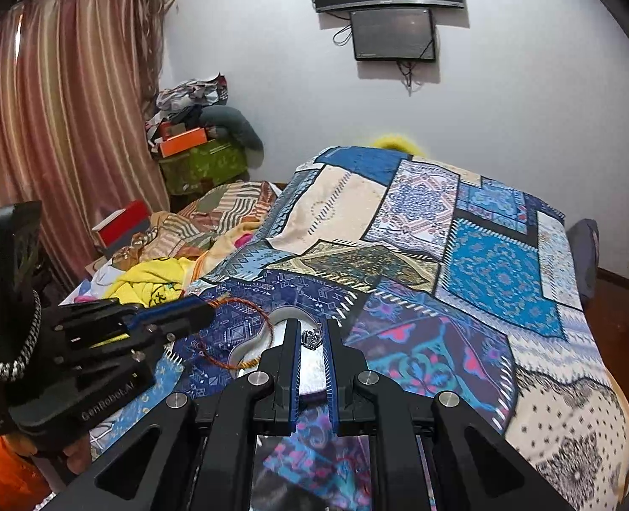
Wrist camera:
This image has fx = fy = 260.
How far back from the lens is the bedspread near (497, 275)?
A) 16.2 inches
B) 9.8 inches
C) 6.0 inches
=> A
Compute the depth of pixel (87, 200) in camera coordinates.
A) 203.3 inches
B) 76.1 inches
C) 46.6 inches
D) 124.4 inches
=> C
Need depth of pixel (508, 364) from the camera.
A) 8.3 inches
B) 15.3 inches
=> A
